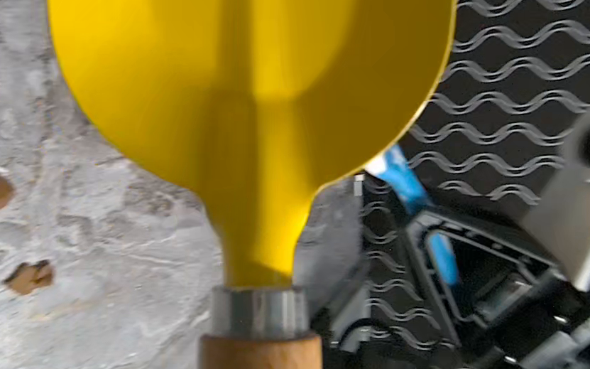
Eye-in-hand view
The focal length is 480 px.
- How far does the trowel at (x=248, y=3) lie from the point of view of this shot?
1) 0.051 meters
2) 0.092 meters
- 2)
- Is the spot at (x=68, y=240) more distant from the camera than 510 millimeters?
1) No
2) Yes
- 1)
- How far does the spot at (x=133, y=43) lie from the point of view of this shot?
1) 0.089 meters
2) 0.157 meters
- 1)
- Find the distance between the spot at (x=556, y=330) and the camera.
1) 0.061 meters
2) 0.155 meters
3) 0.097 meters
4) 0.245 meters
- 4)
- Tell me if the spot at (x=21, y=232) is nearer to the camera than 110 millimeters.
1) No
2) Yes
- 1)
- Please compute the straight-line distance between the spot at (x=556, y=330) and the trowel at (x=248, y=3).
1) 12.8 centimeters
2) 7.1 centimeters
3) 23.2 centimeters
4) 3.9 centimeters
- 3)
